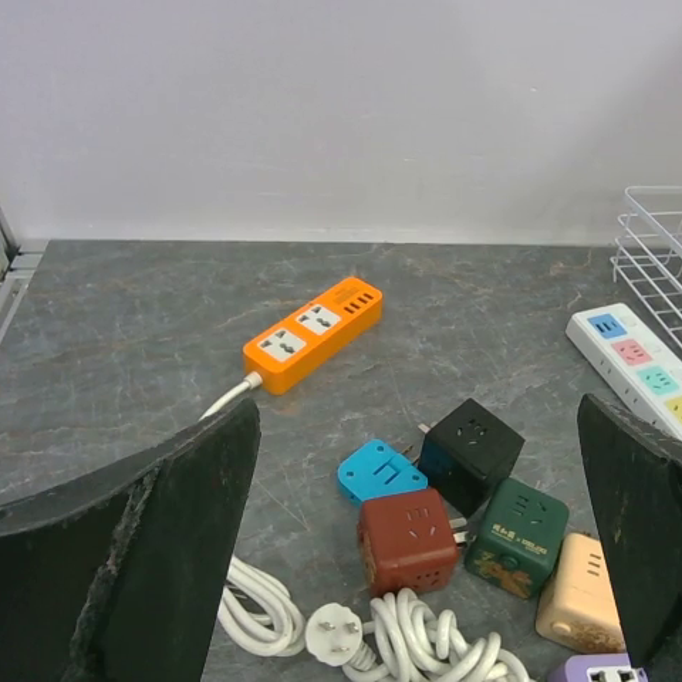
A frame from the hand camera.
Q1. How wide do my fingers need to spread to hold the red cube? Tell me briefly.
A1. Close to 2.4 inches.

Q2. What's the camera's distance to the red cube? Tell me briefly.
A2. That's 14.7 inches.

